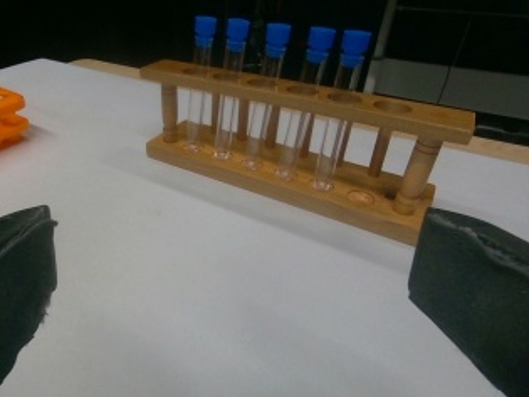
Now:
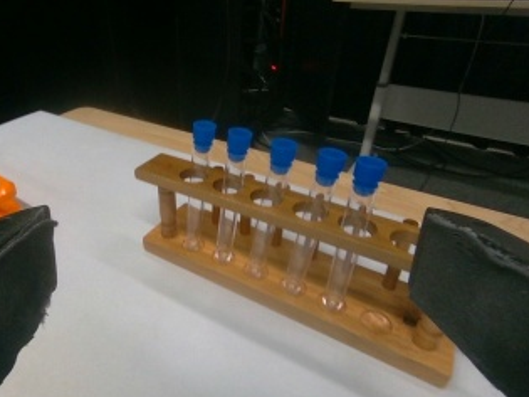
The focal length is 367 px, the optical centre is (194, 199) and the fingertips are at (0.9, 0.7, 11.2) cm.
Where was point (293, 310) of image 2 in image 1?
[285, 193]
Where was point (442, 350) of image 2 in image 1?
[418, 214]
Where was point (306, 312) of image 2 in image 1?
[298, 192]
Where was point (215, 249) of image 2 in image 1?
[214, 150]
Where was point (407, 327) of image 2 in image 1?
[387, 200]
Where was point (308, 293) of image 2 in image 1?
[299, 179]
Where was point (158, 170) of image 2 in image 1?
[162, 68]
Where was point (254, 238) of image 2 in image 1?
[249, 142]
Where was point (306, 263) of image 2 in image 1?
[295, 159]
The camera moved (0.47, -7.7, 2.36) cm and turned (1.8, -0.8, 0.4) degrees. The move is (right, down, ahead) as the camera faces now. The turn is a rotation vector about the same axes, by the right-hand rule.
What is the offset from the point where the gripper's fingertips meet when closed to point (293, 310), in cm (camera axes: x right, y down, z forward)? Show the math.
Same point in image 1: (285, 193)
Lens distortion: small
With the camera's turn undone = (285, 193) rotated by (-1.8, 0.8, -0.4) degrees = (290, 204)
Shift in y = 204 - 310 = -106 px
Pixels from centre = 204 - 199 = 5 px
Depth = (focal length · move down - pixels from centre · move ahead) / shift = (367 · (-7.7) - 5 · 2.36) / (-106) = (-2825.9 - 11.8) / (-106) = -2837.7 / (-106) = 26.8 cm
Right of the camera = (x - centre x) · depth / focal length = (293 - 194) · 26.8 / 367 = 7.2 cm
Down from the camera = (y - centre y) · depth / focal length = (310 - 199) · 26.8 / 367 = 8.1 cm
From the fingertips = (right, down, depth) - fingertips = (7.2, 8.1, 26.8) - (0.9, 0.7, 11.2) = (6.3, 7.4, 15.6) cm
Between the fingers? no
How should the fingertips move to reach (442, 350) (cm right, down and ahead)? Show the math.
Same point in image 1: (418, 214)
Lens distortion: small
With the camera's turn undone = (418, 214) rotated by (-1.8, 0.8, -0.4) degrees = (426, 224)
Shift in y = 224 - 350 = -126 px
Pixels from centre = 224 - 199 = 25 px
Depth = (focal length · move down - pixels from centre · move ahead) / shift = (367 · (-7.7) - 25 · 2.36) / (-126) = (-2825.9 - 59) / (-126) = -2884.9 / (-126) = 22.9 cm
Right of the camera ≈ 15.7 cm
Down from the camera ≈ 9.6 cm
From the fingertips = (right, down, depth) - fingertips = (15.7, 9.6, 22.9) - (0.9, 0.7, 11.2) = (14.8, 8.9, 11.7) cm
Between the fingers? no
